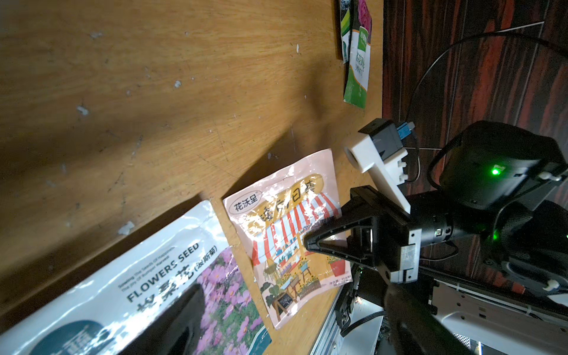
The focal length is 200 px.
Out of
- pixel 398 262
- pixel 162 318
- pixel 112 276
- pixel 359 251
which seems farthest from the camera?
pixel 359 251

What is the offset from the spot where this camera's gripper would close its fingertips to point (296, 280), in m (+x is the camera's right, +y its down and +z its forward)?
(0.007, 0.056, 0.129)

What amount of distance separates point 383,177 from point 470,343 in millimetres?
361

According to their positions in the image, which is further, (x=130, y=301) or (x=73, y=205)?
(x=130, y=301)

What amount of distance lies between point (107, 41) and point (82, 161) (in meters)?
0.054

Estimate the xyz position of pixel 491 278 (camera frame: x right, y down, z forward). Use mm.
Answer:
(603, 279, 593)

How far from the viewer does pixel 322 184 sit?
20.6cm

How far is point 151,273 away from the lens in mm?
119

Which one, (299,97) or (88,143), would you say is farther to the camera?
(299,97)

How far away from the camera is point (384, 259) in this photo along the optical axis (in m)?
0.210

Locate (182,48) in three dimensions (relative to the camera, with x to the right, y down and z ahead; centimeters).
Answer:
(-6.6, -7.5, 12.2)

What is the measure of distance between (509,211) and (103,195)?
29.8cm

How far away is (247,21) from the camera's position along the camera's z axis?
15.7cm

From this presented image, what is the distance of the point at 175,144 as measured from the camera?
0.408 ft

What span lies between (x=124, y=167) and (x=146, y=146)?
15mm

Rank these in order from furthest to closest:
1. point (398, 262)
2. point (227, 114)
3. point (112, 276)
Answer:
point (398, 262) → point (227, 114) → point (112, 276)

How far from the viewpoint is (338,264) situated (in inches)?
9.05

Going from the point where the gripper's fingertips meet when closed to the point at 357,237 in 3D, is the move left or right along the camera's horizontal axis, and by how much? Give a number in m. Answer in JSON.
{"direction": "right", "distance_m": 0.074}

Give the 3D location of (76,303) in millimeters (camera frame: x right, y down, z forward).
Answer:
(-101, 55, 94)

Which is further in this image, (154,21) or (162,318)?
(154,21)

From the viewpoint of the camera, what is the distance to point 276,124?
199mm

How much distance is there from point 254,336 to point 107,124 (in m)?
0.210

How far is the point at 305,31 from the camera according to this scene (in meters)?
0.219

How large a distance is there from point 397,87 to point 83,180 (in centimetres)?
61.8

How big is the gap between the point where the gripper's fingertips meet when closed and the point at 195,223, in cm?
8.0

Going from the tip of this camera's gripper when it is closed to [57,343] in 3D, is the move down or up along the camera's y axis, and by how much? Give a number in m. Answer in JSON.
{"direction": "down", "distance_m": 0.019}

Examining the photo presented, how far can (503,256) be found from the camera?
193 millimetres
